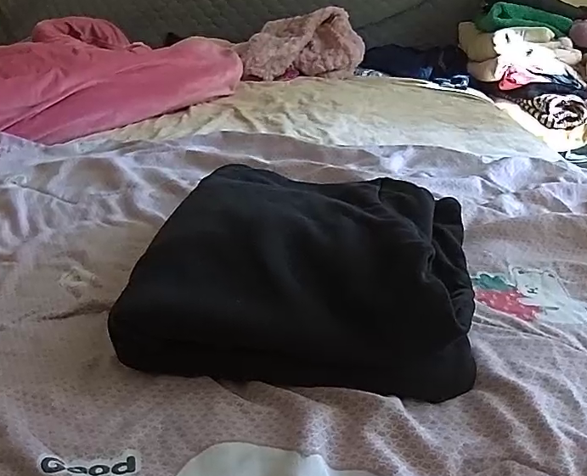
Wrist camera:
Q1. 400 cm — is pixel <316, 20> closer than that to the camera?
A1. yes

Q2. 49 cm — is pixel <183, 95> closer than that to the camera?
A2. no

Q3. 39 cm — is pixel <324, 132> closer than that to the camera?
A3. no

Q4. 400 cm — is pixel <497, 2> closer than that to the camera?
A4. yes

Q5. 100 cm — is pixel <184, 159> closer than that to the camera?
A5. yes

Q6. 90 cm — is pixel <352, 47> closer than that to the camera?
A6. no

